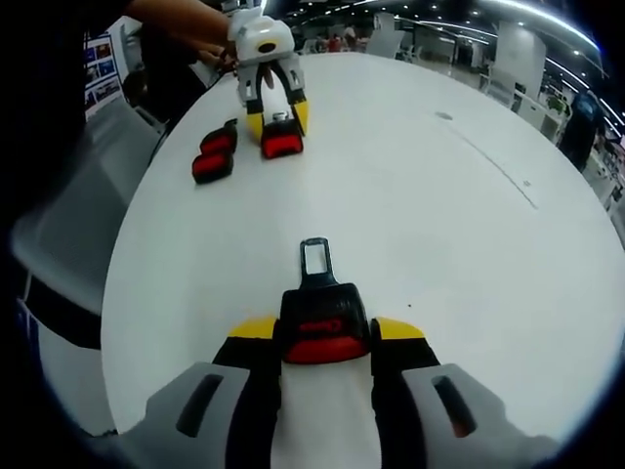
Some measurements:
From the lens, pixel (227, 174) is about 234 mm away.
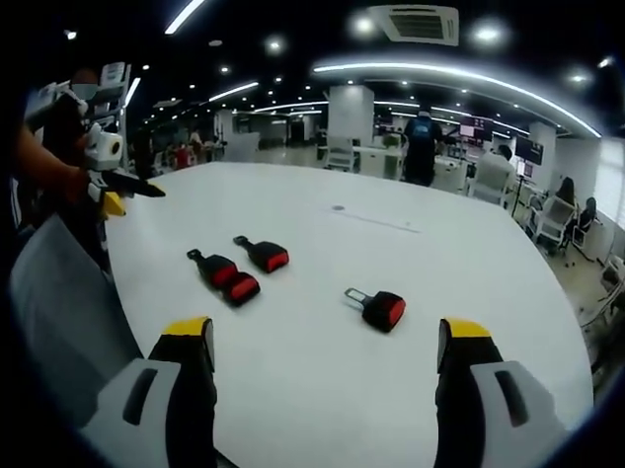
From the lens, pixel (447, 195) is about 971 mm away.
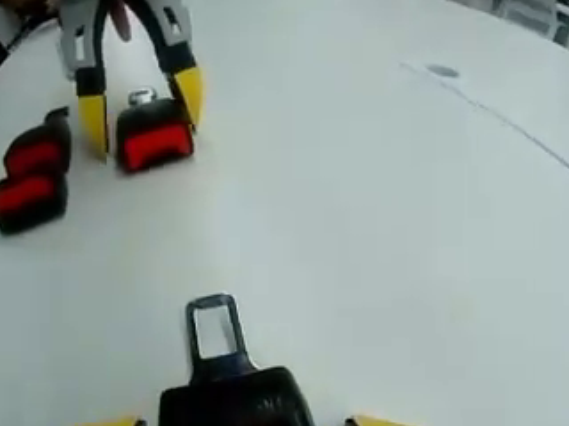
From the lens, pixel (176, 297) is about 169 mm away.
